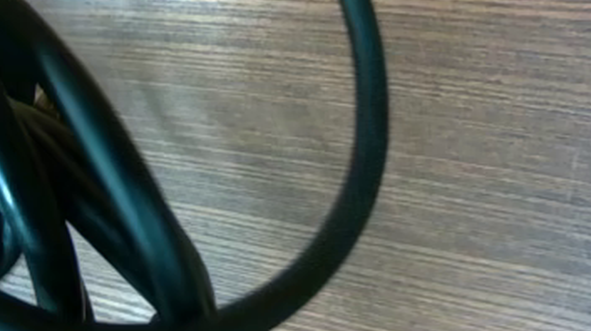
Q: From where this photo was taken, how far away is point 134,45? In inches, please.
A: 8.1 in
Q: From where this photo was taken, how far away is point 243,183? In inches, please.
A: 8.3 in
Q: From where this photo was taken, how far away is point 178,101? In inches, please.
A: 8.2 in
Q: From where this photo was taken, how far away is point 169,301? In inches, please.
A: 3.1 in
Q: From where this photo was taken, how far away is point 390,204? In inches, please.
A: 8.0 in
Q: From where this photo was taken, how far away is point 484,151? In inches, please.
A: 7.6 in
